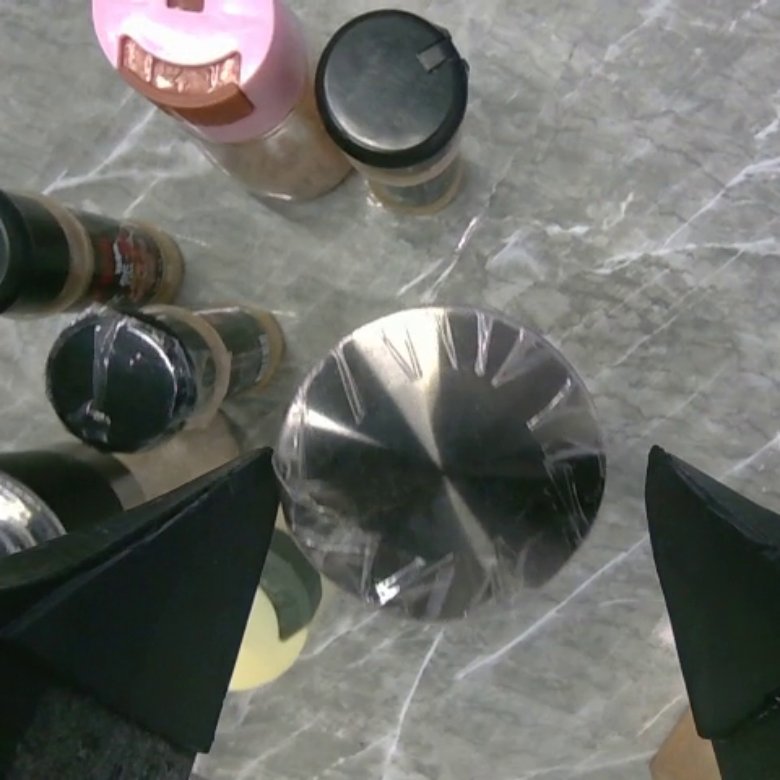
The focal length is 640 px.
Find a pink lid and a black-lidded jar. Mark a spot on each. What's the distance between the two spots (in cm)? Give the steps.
Pink lid: at (225, 64), depth ≈ 16.3 cm
Black-lidded jar: at (390, 72), depth ≈ 16.8 cm
Difference across the image ≈ 4.2 cm
Depth difference = 16.8 − 16.3 = 0.5 cm
Distance = √(difference across the image² + depth difference²) = √(4.2² + 0.5²) = 4.2 cm
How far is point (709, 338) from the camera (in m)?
0.29
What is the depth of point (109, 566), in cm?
8.5
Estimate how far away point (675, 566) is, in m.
0.12
